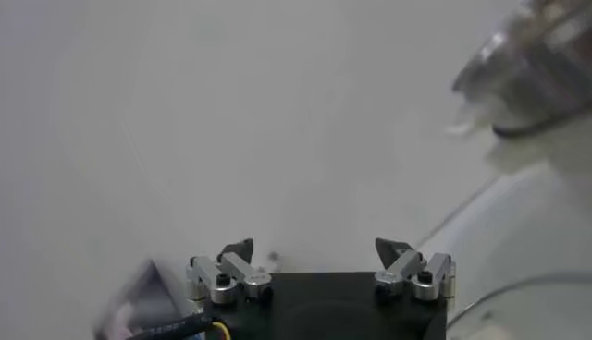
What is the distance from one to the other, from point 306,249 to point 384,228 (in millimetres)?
190

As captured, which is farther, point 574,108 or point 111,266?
point 111,266

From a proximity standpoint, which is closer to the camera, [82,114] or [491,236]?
[491,236]

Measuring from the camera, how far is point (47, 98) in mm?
829

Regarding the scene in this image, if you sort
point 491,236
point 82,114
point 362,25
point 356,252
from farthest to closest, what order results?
point 82,114
point 356,252
point 362,25
point 491,236

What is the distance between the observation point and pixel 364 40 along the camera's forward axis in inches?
24.64

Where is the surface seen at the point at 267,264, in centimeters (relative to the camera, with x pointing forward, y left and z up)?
(73.0, 7.5, -22.0)

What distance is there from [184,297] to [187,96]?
54.7 cm

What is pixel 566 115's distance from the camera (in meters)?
0.24

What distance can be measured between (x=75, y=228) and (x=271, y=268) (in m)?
0.64

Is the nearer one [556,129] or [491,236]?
[556,129]

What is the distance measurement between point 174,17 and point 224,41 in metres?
0.14

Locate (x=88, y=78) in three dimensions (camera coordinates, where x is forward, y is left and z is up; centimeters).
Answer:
(78.4, 54.9, 24.7)

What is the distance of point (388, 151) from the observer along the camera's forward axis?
2.145 feet

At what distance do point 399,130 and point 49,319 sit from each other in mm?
1237

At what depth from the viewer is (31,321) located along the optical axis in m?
1.01

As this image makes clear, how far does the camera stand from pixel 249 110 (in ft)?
2.34

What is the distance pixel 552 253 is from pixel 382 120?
378 mm

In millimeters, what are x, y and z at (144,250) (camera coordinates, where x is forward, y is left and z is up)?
(854, 436, -220)

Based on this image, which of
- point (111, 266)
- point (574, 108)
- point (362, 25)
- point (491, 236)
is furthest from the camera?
point (111, 266)

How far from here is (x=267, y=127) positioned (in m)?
0.71

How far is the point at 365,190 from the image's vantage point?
0.68 meters

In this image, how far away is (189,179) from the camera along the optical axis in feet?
2.57
